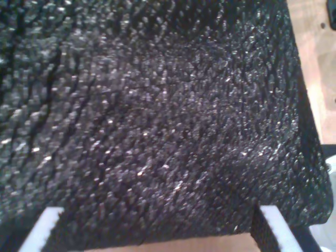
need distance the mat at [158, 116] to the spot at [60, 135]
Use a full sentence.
The segment joining the mat at [158, 116] and the spot at [60, 135] has a length of 6.6 centimetres.
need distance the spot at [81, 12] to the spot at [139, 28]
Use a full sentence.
The segment joining the spot at [81, 12] and the spot at [139, 28] has a length of 4.4 centimetres.
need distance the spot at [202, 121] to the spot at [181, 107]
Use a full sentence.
The segment joining the spot at [202, 121] and the spot at [181, 107] has a length of 1.9 centimetres.
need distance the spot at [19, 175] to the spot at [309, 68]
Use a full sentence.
The segment joining the spot at [19, 175] and the spot at [309, 68] has a length of 33.8 centimetres.
